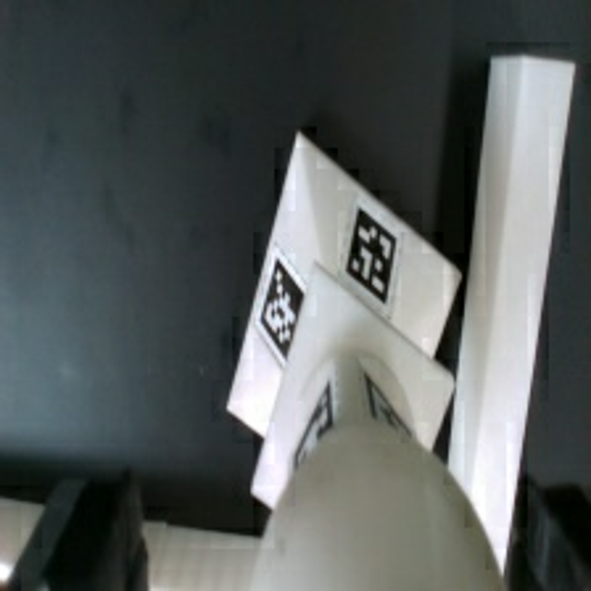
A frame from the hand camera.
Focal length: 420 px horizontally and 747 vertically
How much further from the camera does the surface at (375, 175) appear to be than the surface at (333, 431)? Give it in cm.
10

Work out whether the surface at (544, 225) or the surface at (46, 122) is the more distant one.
surface at (46, 122)

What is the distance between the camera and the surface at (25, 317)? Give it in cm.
22

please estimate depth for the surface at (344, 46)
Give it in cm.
19

